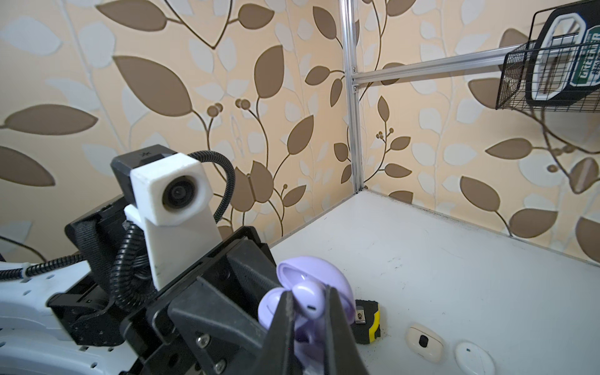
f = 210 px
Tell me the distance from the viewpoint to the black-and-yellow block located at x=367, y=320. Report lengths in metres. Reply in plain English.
The z-distance from the camera to the black-and-yellow block located at x=367, y=320 is 0.393 metres.
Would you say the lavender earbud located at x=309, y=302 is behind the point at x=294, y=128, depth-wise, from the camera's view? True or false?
false
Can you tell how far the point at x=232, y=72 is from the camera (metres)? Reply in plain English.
Along the camera's viewing axis, the point at x=232, y=72 is 0.559 metres out.
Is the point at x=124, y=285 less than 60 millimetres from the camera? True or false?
false
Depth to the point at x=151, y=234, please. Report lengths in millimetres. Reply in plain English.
Seen from the camera, the point at x=151, y=234 lies at a depth of 126 millimetres.
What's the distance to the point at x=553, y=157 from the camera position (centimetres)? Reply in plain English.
The range from the camera to the point at x=553, y=157 is 46.8 centimetres.
